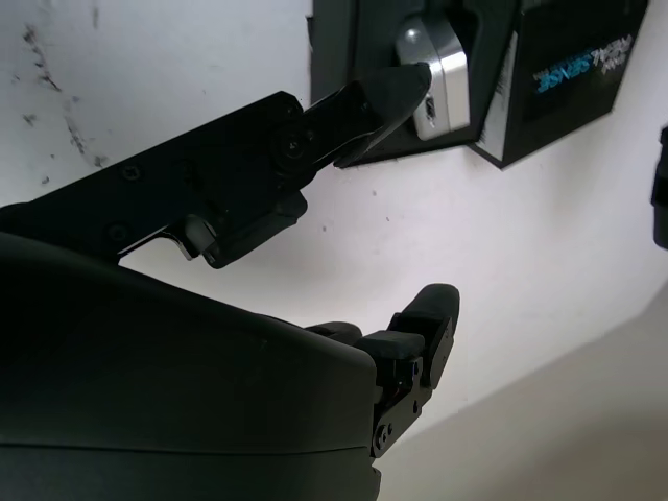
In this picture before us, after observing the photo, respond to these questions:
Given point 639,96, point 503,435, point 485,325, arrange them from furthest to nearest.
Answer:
point 503,435 > point 485,325 > point 639,96

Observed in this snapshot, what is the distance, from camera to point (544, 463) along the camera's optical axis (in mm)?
799

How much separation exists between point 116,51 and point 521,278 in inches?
17.80

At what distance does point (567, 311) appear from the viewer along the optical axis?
0.647m

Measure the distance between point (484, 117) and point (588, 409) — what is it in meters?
0.879

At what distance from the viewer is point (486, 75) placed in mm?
202

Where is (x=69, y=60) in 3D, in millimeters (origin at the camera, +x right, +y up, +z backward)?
(-104, 72, -154)

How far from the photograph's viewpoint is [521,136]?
9.57 inches

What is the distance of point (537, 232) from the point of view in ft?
1.383

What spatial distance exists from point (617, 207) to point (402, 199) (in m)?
0.340

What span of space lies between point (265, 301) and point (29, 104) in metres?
0.177

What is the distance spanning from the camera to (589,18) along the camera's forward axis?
20.8 centimetres

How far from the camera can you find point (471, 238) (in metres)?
0.368

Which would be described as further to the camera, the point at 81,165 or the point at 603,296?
the point at 603,296

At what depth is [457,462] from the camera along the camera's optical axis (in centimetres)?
74.9

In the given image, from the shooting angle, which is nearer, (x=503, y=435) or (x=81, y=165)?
(x=81, y=165)

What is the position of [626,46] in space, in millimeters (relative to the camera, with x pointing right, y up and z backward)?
(164, 118, -234)

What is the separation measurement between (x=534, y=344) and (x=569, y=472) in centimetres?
33.5

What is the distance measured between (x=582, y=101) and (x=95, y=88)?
0.862 feet

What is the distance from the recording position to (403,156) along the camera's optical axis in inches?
8.24

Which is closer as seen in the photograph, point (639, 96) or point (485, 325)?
point (639, 96)

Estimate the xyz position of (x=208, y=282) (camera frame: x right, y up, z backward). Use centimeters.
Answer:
(-8.4, -2.0, -25.7)

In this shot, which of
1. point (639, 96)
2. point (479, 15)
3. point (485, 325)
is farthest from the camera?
point (485, 325)
